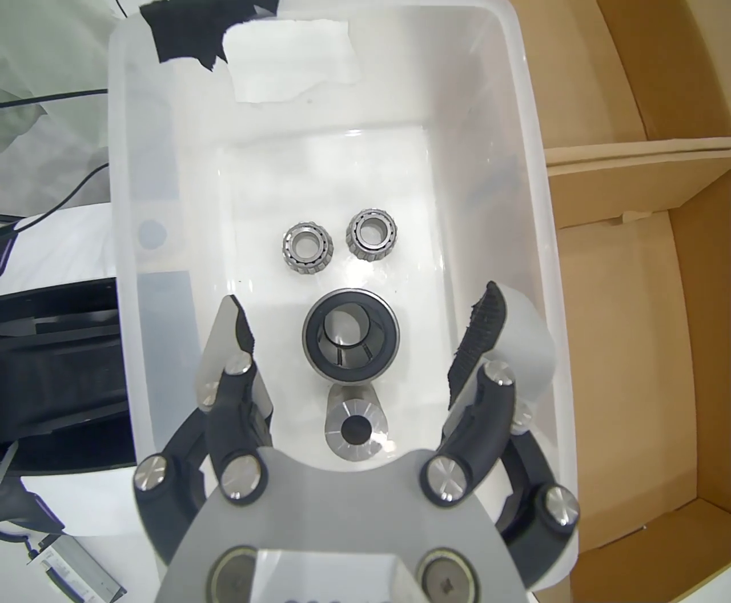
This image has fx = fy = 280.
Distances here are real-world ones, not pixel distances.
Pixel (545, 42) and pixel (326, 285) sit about 11.5 in from each other.
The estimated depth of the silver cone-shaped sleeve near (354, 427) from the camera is 6.3 in.
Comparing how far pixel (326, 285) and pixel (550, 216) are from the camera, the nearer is pixel (550, 216).
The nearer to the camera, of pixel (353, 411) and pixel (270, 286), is pixel (353, 411).
